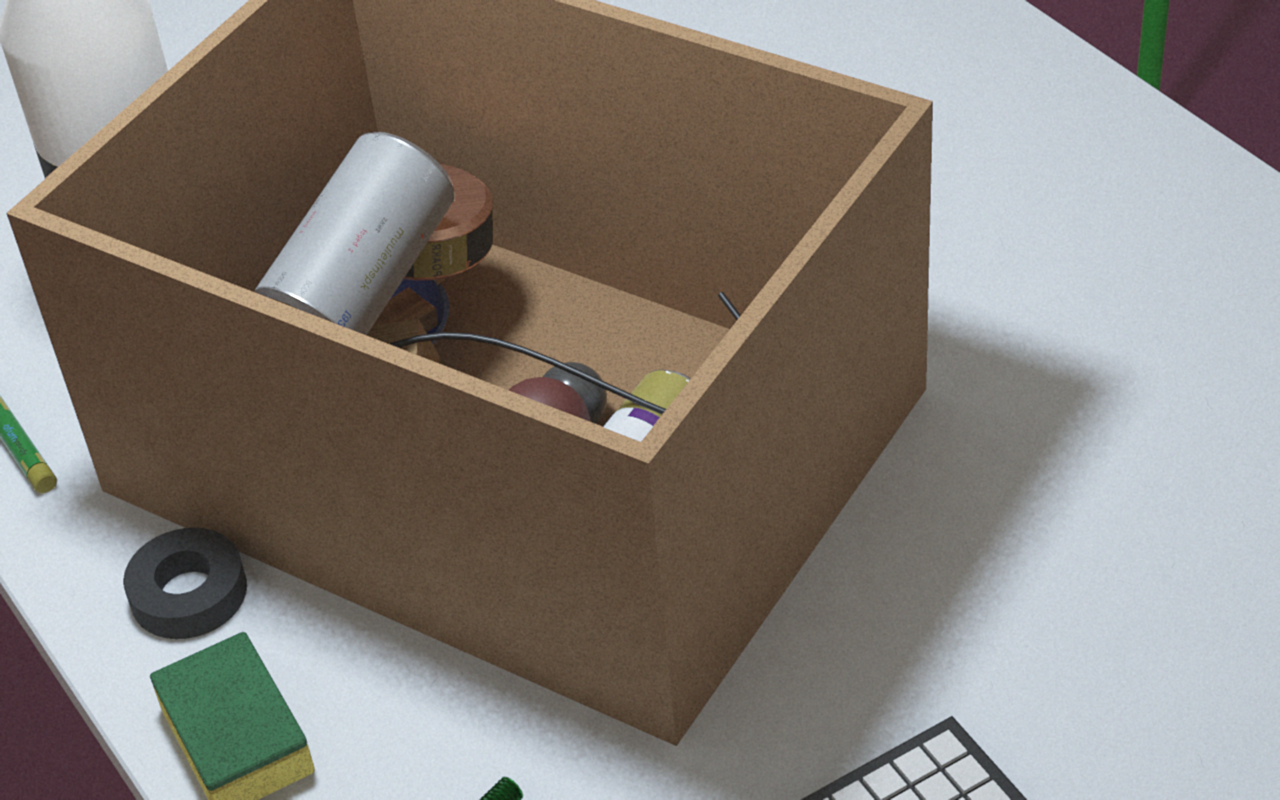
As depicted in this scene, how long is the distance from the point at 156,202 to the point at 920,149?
436 millimetres

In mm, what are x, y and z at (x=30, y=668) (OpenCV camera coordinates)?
(-613, 270, 2341)

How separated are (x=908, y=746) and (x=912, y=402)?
0.259 metres

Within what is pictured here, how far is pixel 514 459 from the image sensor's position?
1138 millimetres

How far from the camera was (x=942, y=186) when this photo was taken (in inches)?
60.65

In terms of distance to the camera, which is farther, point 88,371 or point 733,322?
point 733,322

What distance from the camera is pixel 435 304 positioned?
1460 mm

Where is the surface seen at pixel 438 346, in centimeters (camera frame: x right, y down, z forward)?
(-12.6, -3.4, 146.2)

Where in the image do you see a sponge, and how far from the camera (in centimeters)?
(232, 721), 123.0 centimeters

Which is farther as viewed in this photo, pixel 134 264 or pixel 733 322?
pixel 733 322

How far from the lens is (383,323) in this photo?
4.683 feet

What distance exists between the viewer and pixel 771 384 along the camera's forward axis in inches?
46.59

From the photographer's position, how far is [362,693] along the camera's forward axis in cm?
127.6

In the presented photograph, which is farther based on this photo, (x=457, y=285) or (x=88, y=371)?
(x=457, y=285)

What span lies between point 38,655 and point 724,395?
140.5 cm

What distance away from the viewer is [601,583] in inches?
46.06

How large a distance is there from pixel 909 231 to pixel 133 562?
47.8 cm

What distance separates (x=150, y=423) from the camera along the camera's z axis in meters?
1.311
